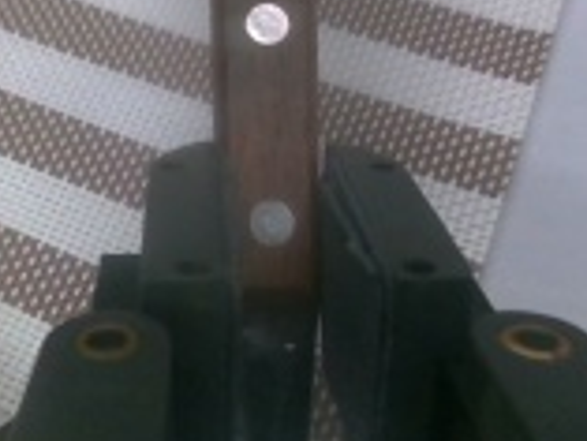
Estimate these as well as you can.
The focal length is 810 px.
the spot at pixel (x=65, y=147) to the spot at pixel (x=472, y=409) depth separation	6.3 centimeters
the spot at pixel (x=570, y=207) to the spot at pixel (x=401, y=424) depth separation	5.4 centimeters
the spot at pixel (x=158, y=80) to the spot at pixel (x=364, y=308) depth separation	6.1 centimeters
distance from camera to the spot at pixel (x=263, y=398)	9.0 centimeters
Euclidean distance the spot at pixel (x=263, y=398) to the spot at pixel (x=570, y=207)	6.6 centimeters
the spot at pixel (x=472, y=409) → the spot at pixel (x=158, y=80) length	8.8 centimeters
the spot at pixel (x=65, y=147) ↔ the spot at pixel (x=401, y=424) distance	8.1 centimeters
